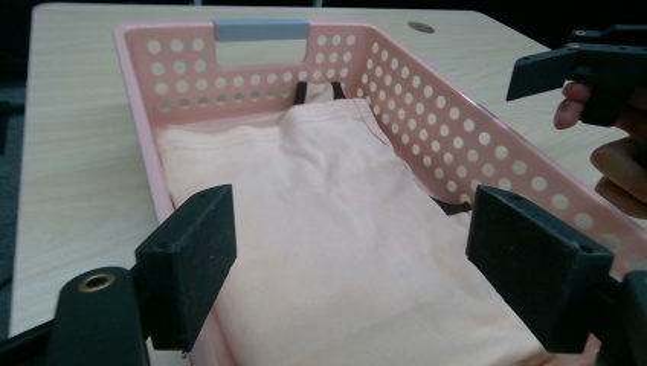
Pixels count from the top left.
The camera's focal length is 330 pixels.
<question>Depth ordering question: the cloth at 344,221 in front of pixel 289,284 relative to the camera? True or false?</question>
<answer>false</answer>
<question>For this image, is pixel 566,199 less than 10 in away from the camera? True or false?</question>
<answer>true</answer>
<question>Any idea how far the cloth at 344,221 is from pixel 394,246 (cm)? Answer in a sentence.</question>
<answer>The distance from the cloth at 344,221 to pixel 394,246 is 3.8 cm.</answer>
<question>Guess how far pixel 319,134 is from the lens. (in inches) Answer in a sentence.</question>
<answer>Pixel 319,134 sits 10.8 in from the camera.</answer>
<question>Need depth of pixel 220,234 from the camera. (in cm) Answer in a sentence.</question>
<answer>Relative to the camera, pixel 220,234 sits at a depth of 8.6 cm.</answer>
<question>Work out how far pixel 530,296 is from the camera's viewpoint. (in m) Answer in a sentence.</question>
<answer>The distance between the lens and pixel 530,296 is 0.077 m.</answer>
